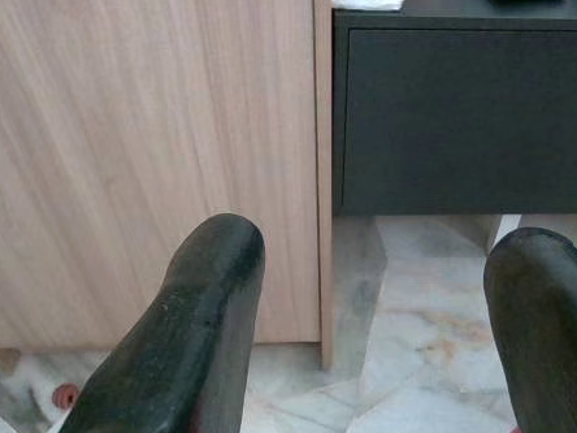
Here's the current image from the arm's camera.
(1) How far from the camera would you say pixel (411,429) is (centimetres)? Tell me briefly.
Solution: Estimated at 84.2 cm.
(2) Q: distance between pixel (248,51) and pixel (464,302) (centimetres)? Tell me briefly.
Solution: Approximately 72.0 cm.
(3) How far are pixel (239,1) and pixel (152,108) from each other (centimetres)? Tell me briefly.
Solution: It's about 15.3 cm.
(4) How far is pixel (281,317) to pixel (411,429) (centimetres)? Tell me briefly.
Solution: Roughly 28.8 cm in a straight line.
